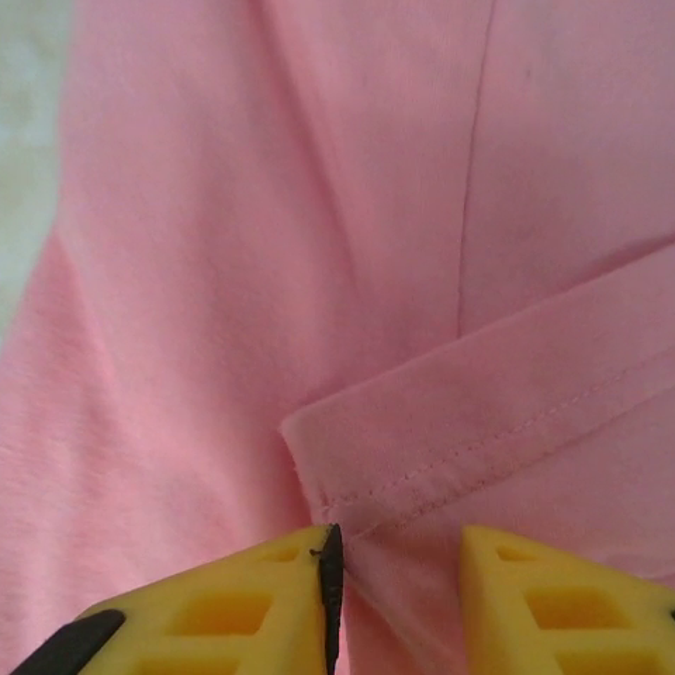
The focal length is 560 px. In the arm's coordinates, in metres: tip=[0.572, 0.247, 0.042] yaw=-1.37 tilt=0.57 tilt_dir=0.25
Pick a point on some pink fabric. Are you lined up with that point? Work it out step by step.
Pink fabric: pixel (400, 270)
Where the gripper would land: (400, 535)
Error right in the picture: about 0.001 m
Error up in the picture: about 0.054 m
Picture right, in the arm's axes = (cos(yaw), sin(yaw)) = (cos(-1.37), sin(-1.37)) = (0.199, -0.980)
Picture up, in the arm's axes = (-sin(yaw), cos(yaw)) = (0.980, 0.199)
Move = error right * picture right + error up * picture up = 0.001 * (0.199, -0.980) + 0.054 * (0.980, 0.199) = (0.053, 0.010) m
New position = tip + move = (0.572, 0.247) + (0.053, 0.010) = (0.625, 0.257) m
Distance to move = sqrt(0.053^2 + 0.010^2) = 0.054 m
Lined up (within 0.02 m)? 0.054 >= 0.02, so no
